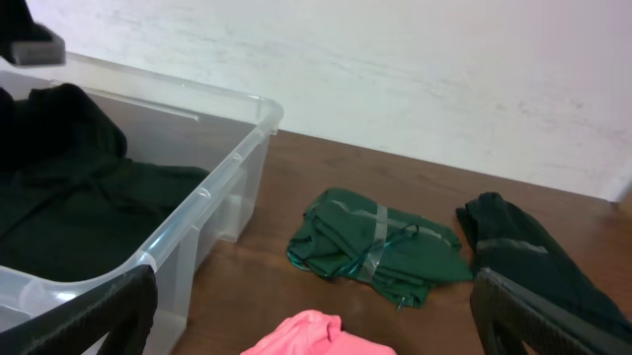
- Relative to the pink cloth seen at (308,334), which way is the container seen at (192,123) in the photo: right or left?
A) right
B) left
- B) left
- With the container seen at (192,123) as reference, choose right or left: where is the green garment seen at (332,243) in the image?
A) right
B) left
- A) right
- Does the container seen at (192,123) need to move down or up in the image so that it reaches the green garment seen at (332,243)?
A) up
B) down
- B) down
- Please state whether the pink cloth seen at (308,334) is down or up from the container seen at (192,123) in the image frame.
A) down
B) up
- A) down
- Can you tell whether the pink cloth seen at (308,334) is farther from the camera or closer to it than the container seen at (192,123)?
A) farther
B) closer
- B) closer
